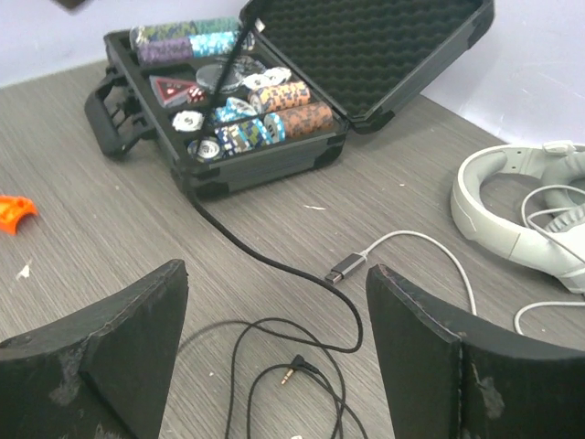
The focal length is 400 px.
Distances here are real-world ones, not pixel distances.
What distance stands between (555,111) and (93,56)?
730 millimetres

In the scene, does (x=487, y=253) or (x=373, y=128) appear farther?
(x=373, y=128)

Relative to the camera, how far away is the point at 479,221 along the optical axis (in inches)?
16.02

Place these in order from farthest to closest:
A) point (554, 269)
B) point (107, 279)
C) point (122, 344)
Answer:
point (554, 269), point (107, 279), point (122, 344)

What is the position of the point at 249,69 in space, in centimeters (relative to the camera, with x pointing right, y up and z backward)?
(-5.7, 20.1, -53.0)

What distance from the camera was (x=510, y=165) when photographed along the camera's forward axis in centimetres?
50.6

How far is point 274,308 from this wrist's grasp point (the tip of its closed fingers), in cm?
21.9

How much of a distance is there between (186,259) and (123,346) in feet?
0.98

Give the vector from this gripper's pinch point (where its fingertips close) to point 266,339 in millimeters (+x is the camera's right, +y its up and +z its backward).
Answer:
(-16, -83, -189)

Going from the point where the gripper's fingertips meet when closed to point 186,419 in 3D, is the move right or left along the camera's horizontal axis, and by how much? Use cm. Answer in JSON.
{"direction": "left", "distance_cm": 7.2}

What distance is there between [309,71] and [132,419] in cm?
52.3

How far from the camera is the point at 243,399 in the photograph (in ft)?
0.99

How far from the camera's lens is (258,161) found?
42.6cm

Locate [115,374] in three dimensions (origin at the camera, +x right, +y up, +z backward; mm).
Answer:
(-39, -34, -86)

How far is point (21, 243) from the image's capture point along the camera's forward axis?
0.37 m

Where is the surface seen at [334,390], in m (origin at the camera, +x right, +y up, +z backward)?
(0.033, -0.137, -0.317)

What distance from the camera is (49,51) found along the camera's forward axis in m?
0.62

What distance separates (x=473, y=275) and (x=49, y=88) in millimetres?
596

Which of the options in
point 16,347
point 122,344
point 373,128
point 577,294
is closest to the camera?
point 16,347

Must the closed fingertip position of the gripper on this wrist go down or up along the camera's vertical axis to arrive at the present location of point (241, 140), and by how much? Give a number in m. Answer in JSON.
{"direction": "up", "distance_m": 0.104}

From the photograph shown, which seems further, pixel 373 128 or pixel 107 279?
pixel 373 128

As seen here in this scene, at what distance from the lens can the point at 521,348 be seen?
0.224 ft

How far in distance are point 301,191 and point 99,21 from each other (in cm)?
48.2

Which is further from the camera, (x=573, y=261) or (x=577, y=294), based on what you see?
(x=577, y=294)

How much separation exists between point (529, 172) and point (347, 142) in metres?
0.23

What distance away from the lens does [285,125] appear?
44.0 cm

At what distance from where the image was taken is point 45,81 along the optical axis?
55.3cm
